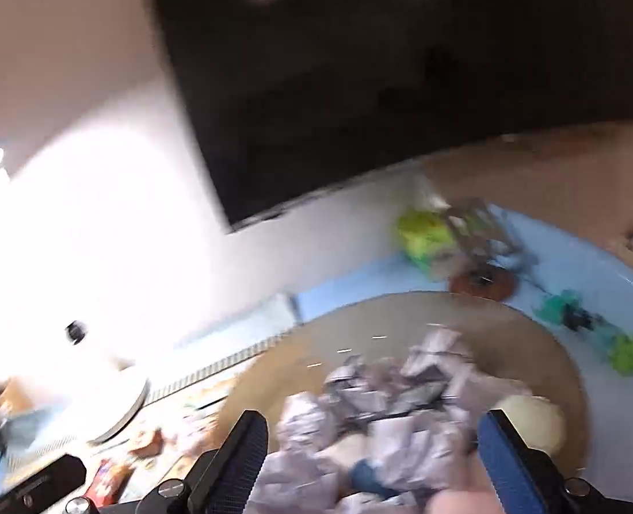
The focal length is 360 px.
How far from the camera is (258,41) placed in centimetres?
35.2

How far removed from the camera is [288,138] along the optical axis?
394 mm

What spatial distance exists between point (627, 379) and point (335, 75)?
1.417 ft

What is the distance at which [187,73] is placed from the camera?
1.158ft

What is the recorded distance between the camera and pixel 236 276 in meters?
0.543

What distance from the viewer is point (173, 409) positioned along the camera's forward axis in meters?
0.407

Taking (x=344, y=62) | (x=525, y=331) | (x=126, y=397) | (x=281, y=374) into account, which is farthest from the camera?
(x=126, y=397)

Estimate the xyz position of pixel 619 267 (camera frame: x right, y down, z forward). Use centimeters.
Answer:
(26.7, -0.5, 23.3)

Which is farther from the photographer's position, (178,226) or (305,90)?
(178,226)

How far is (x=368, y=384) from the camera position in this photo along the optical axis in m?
0.257

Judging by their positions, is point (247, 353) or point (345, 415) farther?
point (247, 353)

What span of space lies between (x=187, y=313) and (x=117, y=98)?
35.7 cm

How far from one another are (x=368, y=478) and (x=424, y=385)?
0.279ft

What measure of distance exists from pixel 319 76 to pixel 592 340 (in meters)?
0.402

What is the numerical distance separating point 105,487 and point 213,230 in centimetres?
37.6

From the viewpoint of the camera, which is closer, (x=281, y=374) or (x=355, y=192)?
(x=281, y=374)

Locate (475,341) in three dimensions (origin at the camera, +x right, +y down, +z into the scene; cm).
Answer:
(12.8, 6.6, 26.2)

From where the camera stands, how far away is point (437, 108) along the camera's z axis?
40.5 cm

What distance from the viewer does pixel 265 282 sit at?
0.553 metres

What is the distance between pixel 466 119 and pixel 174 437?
1.688 ft

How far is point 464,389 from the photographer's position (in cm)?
21.1

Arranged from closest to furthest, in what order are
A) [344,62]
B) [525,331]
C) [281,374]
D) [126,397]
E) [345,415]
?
1. [525,331]
2. [345,415]
3. [281,374]
4. [344,62]
5. [126,397]

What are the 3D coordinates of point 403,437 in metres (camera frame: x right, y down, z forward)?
(0.047, 0.100, 0.175)
